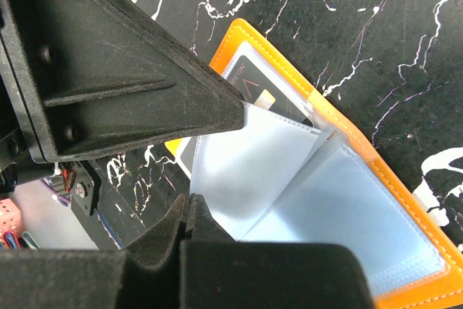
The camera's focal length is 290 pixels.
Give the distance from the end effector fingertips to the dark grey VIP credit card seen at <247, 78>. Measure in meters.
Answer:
0.073 meters
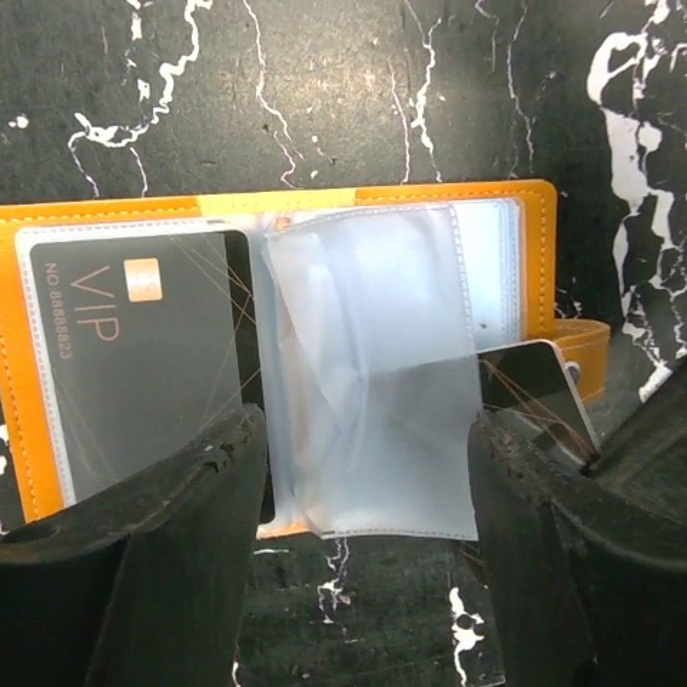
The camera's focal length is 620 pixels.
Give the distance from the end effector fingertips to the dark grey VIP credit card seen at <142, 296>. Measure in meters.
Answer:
0.073 meters
